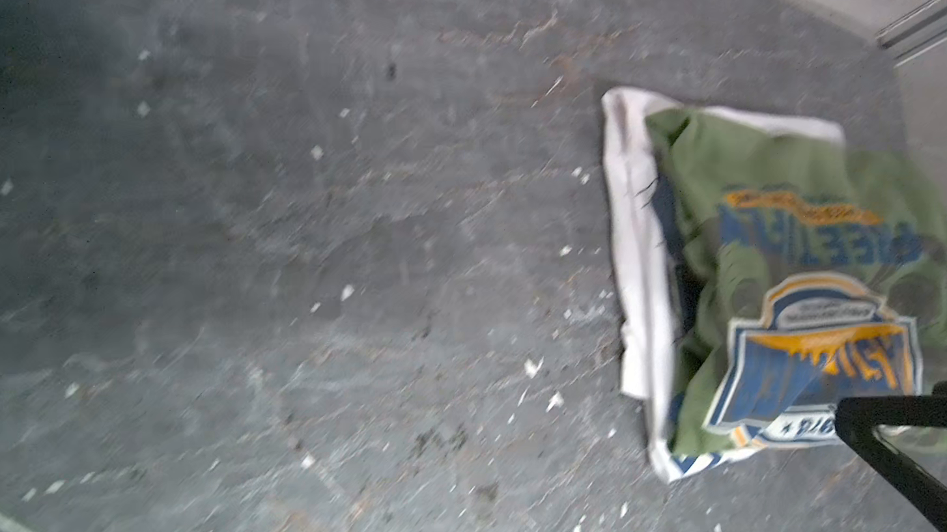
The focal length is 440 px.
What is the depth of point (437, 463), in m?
0.232
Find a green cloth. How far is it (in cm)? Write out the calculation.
Position in the image: (815, 226)
Edges: (798, 136), (821, 441)
Size in pixels = sqrt((821 - 798)**2 + (441 - 136)**2) = 306 px
Actual size ~ 20.1 cm
Depth = focal length * actual size / size in pixels = 440 * 20.1 / 306 = 28.9 cm
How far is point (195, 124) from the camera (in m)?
0.207
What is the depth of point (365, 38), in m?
0.249
